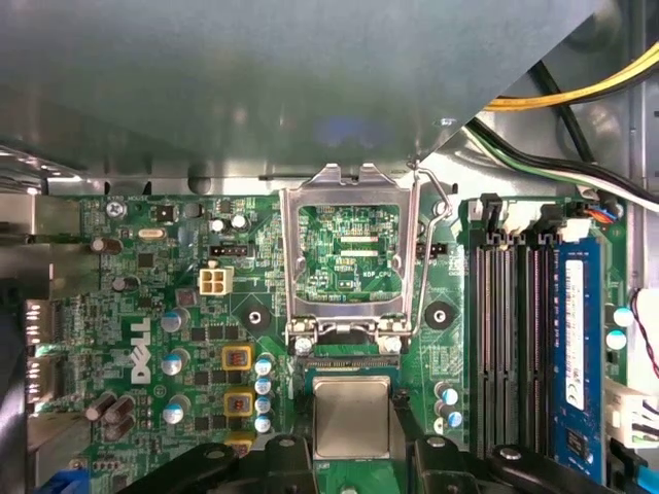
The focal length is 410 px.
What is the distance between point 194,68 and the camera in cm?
7.1

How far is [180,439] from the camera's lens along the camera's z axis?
0.539 feet

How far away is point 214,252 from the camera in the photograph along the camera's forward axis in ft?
0.534

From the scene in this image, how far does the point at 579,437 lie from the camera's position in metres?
0.146

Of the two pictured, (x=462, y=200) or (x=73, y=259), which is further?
(x=462, y=200)

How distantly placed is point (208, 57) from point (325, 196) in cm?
7.9

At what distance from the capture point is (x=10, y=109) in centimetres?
9.0

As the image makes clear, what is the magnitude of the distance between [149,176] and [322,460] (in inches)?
5.39

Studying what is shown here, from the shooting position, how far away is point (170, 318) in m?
0.158

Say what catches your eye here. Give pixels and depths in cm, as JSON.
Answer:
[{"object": "motherboard socket", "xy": [350, 363], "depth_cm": 15.8}, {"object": "blue-labelled stick", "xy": [577, 329], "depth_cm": 14.7}, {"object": "raised metal load plate", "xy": [350, 258], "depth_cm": 16.7}, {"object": "cpu", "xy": [352, 415], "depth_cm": 15.4}]

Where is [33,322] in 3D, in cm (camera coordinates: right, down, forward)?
(-11.5, 2.8, 15.7)

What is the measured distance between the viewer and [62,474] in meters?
0.158

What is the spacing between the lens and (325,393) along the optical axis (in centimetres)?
15.5

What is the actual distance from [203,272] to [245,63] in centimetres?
9.9

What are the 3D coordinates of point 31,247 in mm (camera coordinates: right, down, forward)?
(-99, -2, 134)

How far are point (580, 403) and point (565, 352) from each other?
0.019 meters
